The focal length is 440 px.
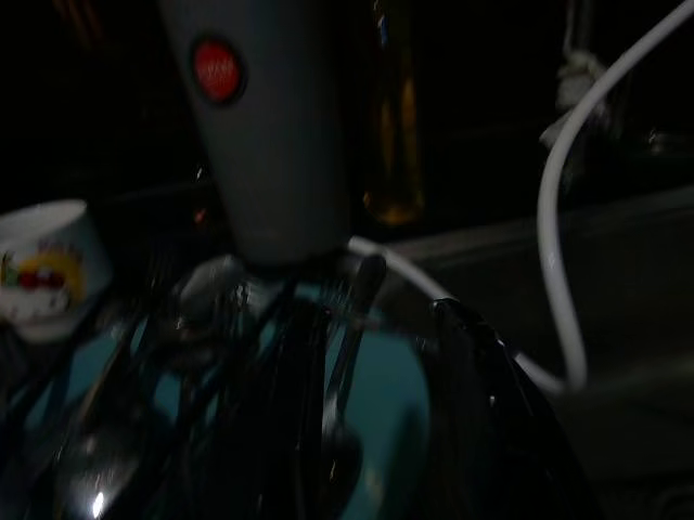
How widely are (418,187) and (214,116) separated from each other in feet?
0.646

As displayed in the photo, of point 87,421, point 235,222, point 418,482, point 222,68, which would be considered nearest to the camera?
point 418,482

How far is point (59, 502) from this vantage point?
187 millimetres

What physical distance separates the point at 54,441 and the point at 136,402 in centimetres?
3.7

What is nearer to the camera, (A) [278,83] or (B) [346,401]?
(B) [346,401]

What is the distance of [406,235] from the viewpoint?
0.421 metres

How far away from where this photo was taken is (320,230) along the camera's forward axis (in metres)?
0.375

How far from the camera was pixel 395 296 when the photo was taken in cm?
39.1

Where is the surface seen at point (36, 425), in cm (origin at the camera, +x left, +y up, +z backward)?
(15.4, -8.4, -22.1)

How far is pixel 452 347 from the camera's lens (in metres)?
0.092

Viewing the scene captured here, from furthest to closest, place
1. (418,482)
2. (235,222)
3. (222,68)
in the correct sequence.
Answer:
(235,222)
(222,68)
(418,482)

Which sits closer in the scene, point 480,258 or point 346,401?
point 346,401

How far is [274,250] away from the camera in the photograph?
1.222 ft

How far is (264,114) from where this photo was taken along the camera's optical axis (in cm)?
31.4

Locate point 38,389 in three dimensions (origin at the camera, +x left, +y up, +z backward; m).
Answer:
(0.167, -0.072, -0.242)

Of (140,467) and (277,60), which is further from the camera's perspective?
(277,60)

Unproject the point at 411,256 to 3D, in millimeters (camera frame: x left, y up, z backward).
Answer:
(-61, 2, -403)

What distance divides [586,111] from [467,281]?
173mm

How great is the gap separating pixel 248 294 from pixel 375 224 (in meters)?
0.175

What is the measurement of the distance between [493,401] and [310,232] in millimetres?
309

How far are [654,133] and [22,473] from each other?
604mm

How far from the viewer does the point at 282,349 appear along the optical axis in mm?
83

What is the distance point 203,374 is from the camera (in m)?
0.250
